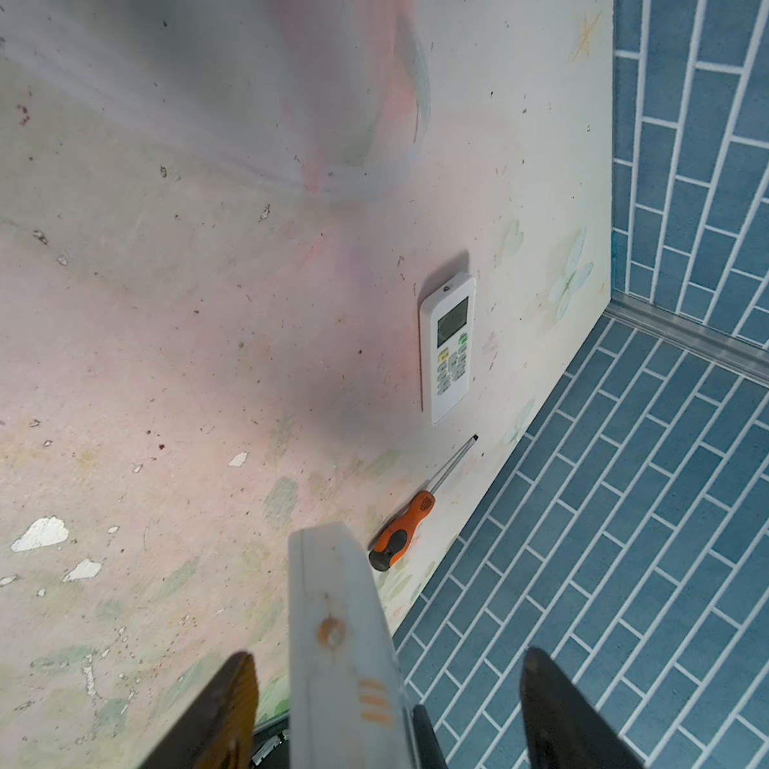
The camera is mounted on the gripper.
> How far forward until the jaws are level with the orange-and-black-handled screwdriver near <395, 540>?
307 millimetres
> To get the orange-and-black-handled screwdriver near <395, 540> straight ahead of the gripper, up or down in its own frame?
down
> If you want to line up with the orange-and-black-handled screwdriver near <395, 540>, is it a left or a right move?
right
